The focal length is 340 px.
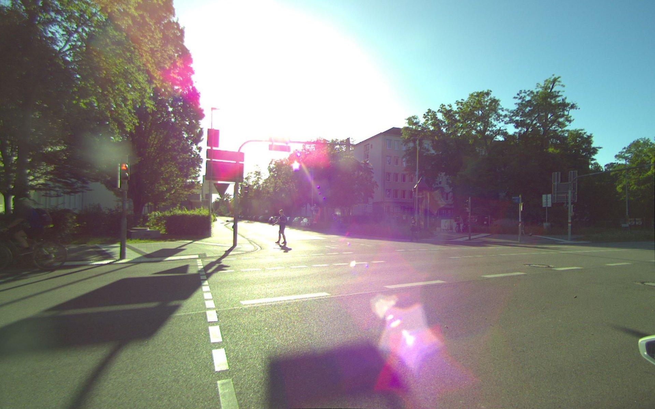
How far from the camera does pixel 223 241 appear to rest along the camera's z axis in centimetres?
1700

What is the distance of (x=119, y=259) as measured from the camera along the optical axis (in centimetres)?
1039

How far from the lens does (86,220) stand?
18.6 meters

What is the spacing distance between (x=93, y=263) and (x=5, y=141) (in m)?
10.5

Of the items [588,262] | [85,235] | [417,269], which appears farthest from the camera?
[85,235]

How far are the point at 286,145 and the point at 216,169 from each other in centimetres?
393

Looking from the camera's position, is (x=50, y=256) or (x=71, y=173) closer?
(x=50, y=256)

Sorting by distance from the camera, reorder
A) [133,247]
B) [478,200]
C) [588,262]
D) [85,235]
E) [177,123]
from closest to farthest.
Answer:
[588,262] < [133,247] < [85,235] < [177,123] < [478,200]

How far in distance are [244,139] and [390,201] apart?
5302cm

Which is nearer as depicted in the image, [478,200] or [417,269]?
[417,269]

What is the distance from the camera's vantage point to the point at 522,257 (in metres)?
11.2

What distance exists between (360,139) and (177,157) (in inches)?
2131

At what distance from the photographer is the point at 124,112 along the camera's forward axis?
466 inches

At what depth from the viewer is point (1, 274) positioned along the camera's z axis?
7352mm

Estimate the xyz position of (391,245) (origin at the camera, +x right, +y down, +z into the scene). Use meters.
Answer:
(2.85, 1.72, 15.47)

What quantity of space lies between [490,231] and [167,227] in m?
28.5

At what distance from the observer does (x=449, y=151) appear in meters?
55.9

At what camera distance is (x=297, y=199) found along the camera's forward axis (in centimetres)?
7802

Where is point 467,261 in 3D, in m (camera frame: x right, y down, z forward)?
(4.16, 1.59, 10.16)

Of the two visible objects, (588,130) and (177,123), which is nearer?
(177,123)

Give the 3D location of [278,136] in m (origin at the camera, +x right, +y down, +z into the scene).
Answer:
(-2.87, -3.74, 18.52)

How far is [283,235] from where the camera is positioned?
1994cm

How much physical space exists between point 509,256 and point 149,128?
24.8 metres
